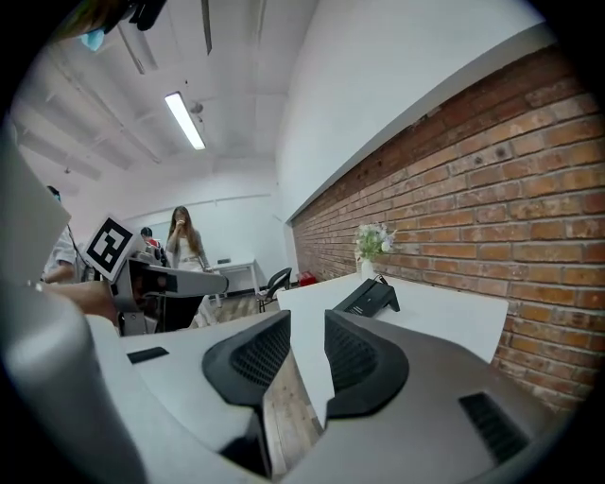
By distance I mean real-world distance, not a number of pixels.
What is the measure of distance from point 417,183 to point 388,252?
38.6 cm

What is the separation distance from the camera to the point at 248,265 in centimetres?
272.0

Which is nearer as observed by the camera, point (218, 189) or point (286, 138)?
point (286, 138)

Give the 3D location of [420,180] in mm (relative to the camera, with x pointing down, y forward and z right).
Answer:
(-257, 478, 491)

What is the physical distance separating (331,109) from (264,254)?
2.815 m

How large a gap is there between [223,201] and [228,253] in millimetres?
1168

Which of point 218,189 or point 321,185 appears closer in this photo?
point 321,185

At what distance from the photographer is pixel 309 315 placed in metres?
0.497

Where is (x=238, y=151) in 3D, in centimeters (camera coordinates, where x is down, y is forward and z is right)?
(-206.4, 282.6, -151.3)

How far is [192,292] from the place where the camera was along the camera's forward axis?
131mm

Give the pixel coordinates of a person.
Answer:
[184,241]

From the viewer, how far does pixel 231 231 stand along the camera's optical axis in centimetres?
292.4

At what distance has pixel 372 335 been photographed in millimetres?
66

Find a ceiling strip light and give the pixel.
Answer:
[186,120]

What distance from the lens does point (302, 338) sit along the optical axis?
367 mm

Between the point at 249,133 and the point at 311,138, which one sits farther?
the point at 249,133

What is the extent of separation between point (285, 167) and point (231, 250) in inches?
80.09

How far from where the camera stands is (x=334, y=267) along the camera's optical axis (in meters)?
1.413

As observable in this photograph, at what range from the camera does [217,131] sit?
6.725 ft
